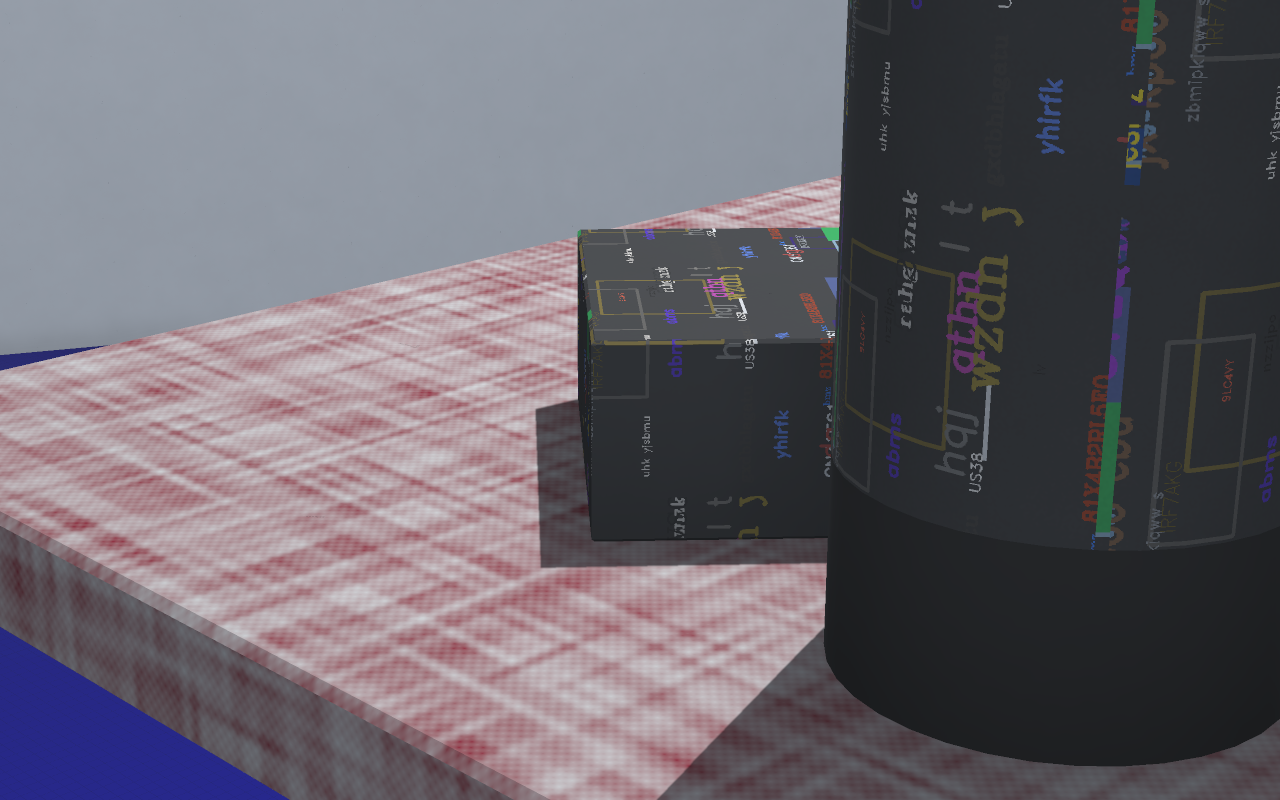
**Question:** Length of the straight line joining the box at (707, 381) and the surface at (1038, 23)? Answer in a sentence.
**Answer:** The box at (707, 381) and the surface at (1038, 23) sit about 13.9 centimeters from each other.

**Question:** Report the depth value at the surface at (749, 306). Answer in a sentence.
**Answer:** From where the picture was taken, the surface at (749, 306) is about 46.2 centimeters away.

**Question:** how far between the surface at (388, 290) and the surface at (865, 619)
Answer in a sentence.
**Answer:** The distance of the surface at (388, 290) from the surface at (865, 619) is about 30.0 centimeters.

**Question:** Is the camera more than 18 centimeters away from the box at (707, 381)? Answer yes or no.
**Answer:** yes

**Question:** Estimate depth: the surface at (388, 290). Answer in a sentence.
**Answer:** The distance between the lens and the surface at (388, 290) is 64.1 centimeters.

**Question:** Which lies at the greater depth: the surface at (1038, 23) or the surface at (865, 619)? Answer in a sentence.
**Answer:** Checking the surface at (1038, 23) against the surface at (865, 619), the farther from the camera turns out to be the surface at (865, 619).

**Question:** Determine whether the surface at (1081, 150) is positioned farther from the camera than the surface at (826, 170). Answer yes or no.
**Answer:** no

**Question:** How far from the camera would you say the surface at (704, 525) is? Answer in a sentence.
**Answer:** In camera coordinates, the surface at (704, 525) has a depth of 45.1 centimeters.

